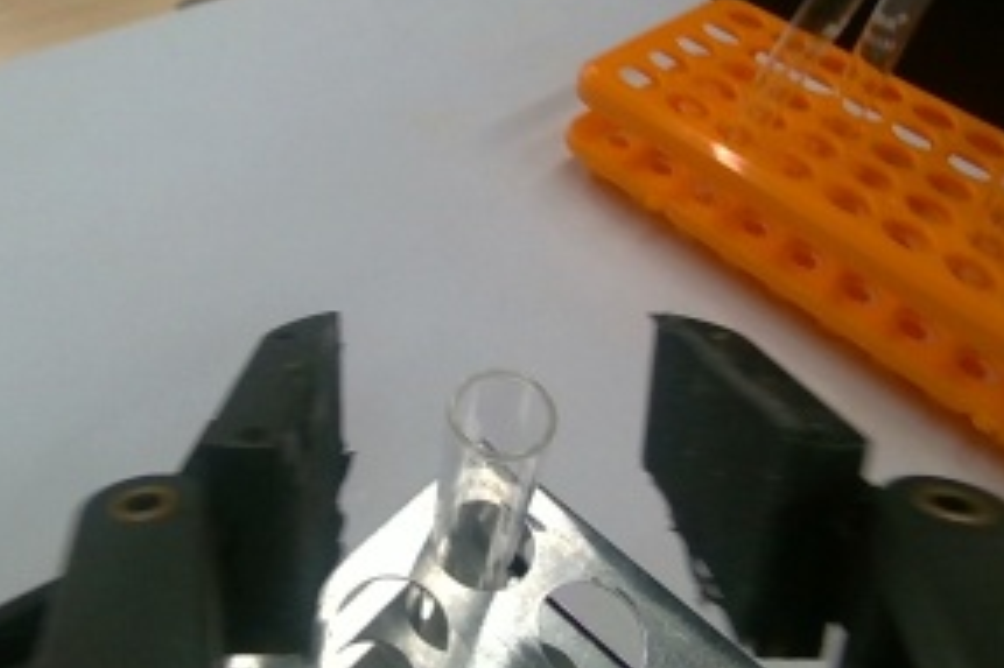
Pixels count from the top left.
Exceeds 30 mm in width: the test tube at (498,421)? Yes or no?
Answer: no
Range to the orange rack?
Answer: Its depth is about 271 mm.
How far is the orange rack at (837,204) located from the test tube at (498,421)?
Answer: Roughly 224 mm in a straight line.
